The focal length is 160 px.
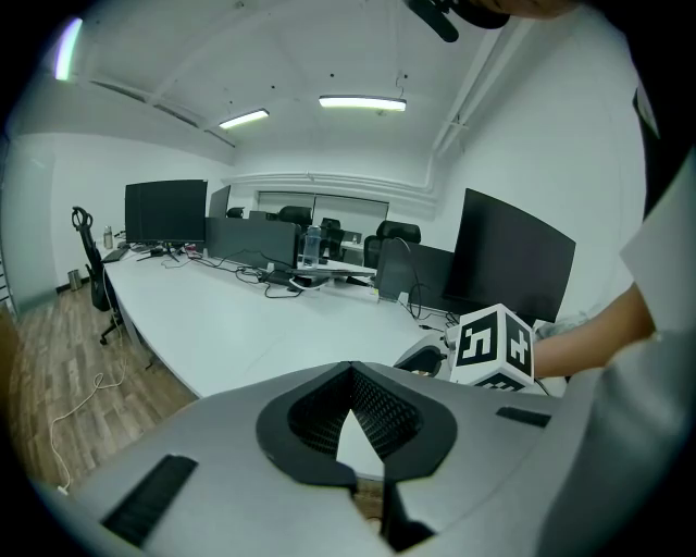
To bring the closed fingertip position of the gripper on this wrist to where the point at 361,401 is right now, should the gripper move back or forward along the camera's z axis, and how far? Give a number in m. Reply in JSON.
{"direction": "back", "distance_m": 0.019}

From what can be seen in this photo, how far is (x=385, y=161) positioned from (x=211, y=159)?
4.208 m

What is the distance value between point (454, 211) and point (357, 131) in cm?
255.6

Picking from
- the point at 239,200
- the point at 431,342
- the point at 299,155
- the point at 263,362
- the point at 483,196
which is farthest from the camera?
the point at 239,200

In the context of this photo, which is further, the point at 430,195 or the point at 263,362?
the point at 430,195

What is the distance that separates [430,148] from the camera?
2528 mm

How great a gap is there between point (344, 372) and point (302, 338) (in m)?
0.311

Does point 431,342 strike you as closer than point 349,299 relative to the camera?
Yes

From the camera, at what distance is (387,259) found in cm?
64.1

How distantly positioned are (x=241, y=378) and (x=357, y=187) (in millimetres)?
3575

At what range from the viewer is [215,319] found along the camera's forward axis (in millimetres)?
365

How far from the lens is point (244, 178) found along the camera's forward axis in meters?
3.326

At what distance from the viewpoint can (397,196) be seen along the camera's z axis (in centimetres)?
309.5

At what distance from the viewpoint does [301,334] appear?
390 millimetres

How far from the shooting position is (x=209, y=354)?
257 millimetres

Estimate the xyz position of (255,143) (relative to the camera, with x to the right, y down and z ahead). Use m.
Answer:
(-2.427, -3.610, 3.247)

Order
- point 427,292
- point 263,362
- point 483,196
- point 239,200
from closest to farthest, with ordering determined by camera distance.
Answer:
point 263,362 → point 483,196 → point 427,292 → point 239,200

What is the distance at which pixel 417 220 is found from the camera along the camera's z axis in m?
3.189

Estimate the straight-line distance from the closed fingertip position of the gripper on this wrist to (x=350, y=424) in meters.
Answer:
0.186

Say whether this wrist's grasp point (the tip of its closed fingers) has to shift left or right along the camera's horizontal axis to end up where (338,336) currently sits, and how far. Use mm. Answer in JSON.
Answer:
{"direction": "left", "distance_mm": 30}

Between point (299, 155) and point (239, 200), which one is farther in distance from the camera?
point (239, 200)

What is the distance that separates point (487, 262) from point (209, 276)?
1.084 metres

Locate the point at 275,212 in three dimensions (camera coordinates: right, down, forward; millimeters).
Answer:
(-1901, -1790, 3996)

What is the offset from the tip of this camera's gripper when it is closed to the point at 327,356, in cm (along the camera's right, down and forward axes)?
(-5.0, 11.2, 22.5)

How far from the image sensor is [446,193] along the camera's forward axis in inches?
104.87

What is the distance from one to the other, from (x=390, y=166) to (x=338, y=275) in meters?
3.288

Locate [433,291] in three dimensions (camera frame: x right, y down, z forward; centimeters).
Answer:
(35.1, 4.6, 62.5)
